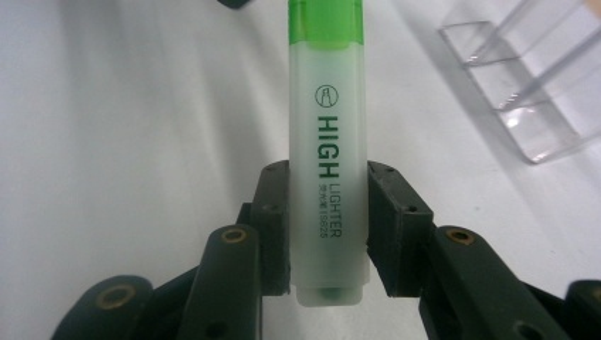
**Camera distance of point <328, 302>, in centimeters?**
about 8.3 cm

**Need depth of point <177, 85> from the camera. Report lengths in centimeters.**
about 17.9 cm

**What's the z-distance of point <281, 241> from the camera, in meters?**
about 0.071 m

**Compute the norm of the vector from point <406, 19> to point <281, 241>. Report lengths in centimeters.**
about 23.6 cm

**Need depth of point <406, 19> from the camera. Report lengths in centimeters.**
about 24.2 cm

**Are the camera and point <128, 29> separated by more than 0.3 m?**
nope

